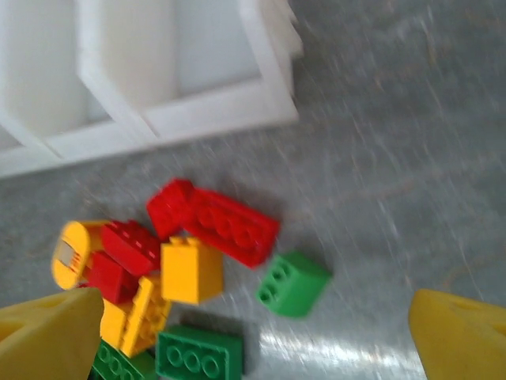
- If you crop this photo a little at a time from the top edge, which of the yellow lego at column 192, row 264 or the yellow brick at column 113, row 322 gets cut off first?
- The yellow lego
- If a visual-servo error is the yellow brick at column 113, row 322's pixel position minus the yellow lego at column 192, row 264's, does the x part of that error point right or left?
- Left
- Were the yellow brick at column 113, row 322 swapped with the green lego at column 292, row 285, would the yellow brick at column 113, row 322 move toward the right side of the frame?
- Yes
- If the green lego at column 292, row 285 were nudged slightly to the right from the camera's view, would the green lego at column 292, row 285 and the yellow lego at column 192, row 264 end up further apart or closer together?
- Further apart
